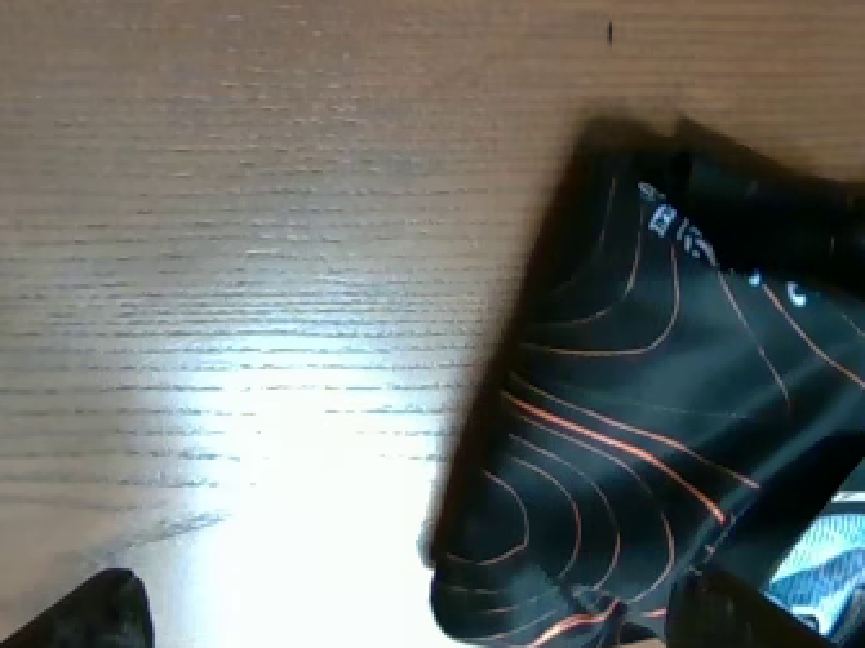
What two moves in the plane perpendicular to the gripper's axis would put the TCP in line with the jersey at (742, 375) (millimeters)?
The gripper should go 102 mm to the right and 59 mm down.
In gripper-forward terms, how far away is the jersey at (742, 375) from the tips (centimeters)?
Approximately 15.4 cm.
